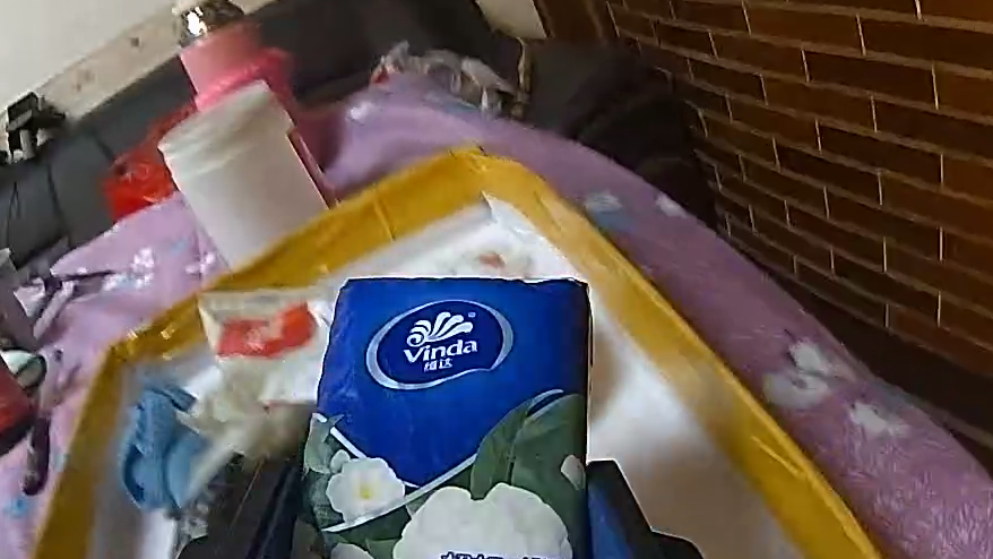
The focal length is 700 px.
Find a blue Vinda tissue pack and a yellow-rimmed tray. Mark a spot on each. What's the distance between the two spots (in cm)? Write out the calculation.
Blue Vinda tissue pack: at (440, 547), depth ~ 10.4 cm
Yellow-rimmed tray: at (773, 495), depth ~ 14.1 cm
Difference across the image ~ 7.7 cm
Depth difference = 14.1 - 10.4 = 3.7 cm
Distance = sqrt(difference across the image**2 + depth difference**2) = sqrt(7.7**2 + 3.7**2) = 8.5 cm
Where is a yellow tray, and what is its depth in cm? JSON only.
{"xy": [446, 183], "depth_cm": 34.7}
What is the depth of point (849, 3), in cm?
64.7
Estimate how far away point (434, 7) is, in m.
1.52
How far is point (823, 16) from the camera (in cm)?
69.5
